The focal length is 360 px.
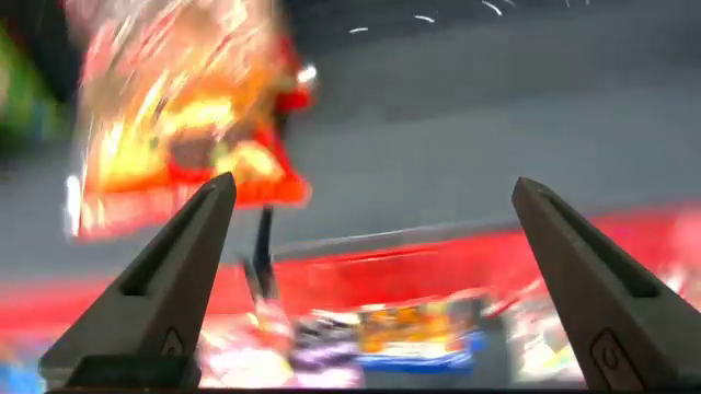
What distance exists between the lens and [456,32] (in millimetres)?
380

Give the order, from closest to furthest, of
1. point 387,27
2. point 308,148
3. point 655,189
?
point 655,189, point 308,148, point 387,27

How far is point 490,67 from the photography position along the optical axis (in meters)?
0.314

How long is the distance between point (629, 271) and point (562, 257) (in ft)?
0.052

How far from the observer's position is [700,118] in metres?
0.226

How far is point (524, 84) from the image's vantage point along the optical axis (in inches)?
11.28

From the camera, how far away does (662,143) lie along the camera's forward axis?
21.6 centimetres

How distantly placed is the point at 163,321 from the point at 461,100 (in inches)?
10.54

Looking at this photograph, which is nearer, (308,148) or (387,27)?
(308,148)

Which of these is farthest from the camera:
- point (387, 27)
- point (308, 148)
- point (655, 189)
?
point (387, 27)

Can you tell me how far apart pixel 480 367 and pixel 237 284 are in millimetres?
443

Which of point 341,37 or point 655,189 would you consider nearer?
point 655,189

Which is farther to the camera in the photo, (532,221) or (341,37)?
(341,37)

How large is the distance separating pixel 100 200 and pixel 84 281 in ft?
0.196

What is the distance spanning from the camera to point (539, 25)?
14.24 inches

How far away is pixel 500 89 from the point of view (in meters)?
0.287

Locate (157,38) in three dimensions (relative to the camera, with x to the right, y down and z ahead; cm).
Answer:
(-12.2, -10.4, 22.6)

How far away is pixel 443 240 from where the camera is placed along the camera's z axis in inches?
7.97

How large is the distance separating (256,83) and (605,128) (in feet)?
0.755

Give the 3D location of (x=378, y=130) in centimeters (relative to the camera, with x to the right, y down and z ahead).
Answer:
(2.2, -5.4, 27.3)

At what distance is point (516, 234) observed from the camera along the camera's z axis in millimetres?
199

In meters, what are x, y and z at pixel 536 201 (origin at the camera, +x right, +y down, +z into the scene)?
(0.059, 0.000, 0.112)

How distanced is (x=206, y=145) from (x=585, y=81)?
0.282m
